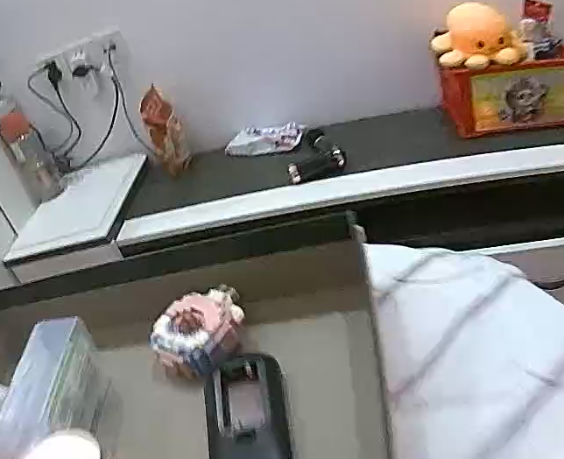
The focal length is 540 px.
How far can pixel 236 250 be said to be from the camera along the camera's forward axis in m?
0.35

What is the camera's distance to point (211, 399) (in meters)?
0.29

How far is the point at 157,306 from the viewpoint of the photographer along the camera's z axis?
0.37m

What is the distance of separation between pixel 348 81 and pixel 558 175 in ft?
1.86

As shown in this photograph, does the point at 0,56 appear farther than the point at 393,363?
Yes

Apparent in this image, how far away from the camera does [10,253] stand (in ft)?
3.92

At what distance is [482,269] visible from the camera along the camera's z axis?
347 millimetres

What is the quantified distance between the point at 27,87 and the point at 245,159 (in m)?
0.63

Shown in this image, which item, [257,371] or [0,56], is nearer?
[257,371]

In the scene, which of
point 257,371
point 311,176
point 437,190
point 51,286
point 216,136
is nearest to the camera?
point 257,371

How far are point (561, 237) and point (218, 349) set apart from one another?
0.99m

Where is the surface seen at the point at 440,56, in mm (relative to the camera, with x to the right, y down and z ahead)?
(364, -388, 1133)

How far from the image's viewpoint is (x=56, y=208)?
1.32m

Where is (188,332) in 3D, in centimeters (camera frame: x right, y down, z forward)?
(-5.6, 6.3, 32.2)

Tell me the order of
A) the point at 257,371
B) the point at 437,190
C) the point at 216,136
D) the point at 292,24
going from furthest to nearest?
1. the point at 216,136
2. the point at 292,24
3. the point at 437,190
4. the point at 257,371

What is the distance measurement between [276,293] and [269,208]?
745mm

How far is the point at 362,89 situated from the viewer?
1.34 metres

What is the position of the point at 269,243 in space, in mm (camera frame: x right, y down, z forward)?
(-8, 9, 345)

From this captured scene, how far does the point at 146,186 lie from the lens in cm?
134.8

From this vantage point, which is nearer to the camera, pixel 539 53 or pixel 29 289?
pixel 29 289

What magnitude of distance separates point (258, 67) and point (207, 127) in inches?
8.58

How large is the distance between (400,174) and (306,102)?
387 millimetres

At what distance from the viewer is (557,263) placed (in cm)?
106.8
